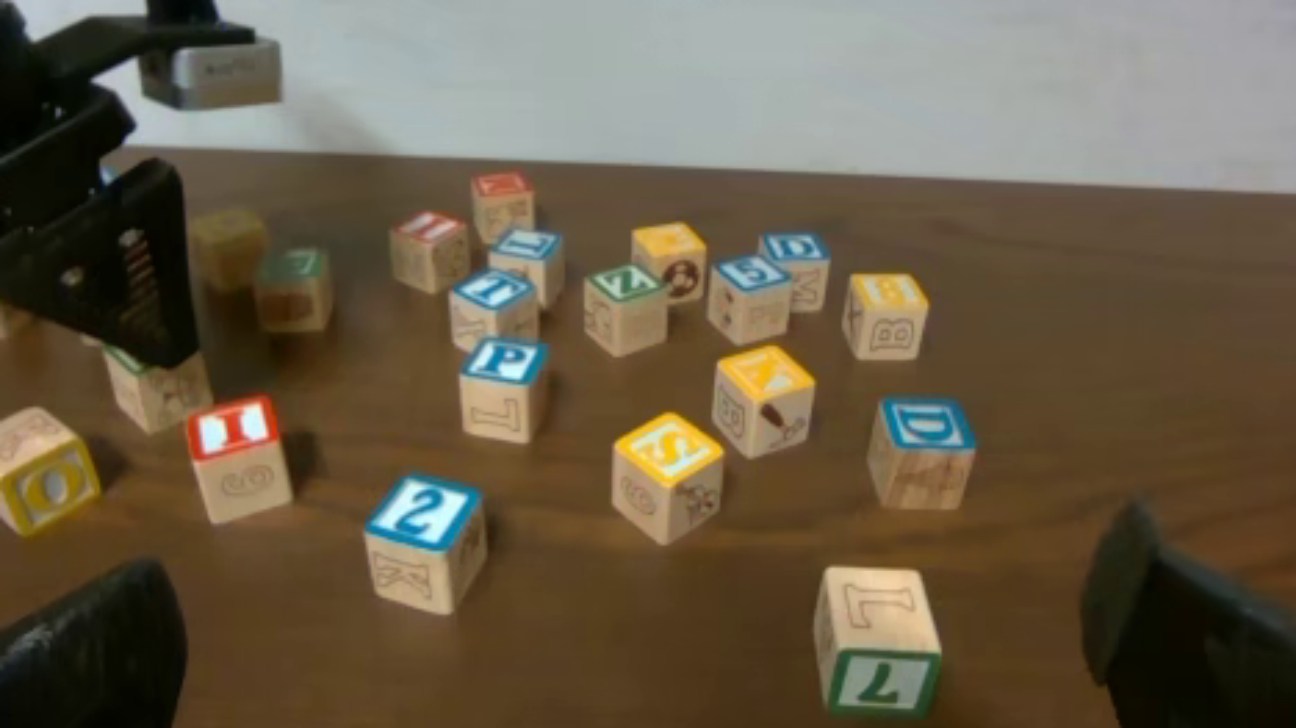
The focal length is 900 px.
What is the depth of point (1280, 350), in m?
0.430
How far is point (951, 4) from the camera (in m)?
0.539
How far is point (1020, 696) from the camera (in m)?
0.269
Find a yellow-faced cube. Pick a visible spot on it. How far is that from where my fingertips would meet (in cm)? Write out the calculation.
Where the fingertips would meet: pixel (621, 636), depth ≈ 9.5 cm
Yellow-faced cube: pixel (26, 458), depth ≈ 31.0 cm
Forward = object depth − fingertip depth = 31.0 − 9.5 = 21.5 cm
Right of the fingertips ≈ -20.7 cm
Down from the fingertips ≈ 1.8 cm
Total distance = √(forward² + right² + down²) = √(21.5² + (-20.7)² + 1.8²) = 29.9 cm
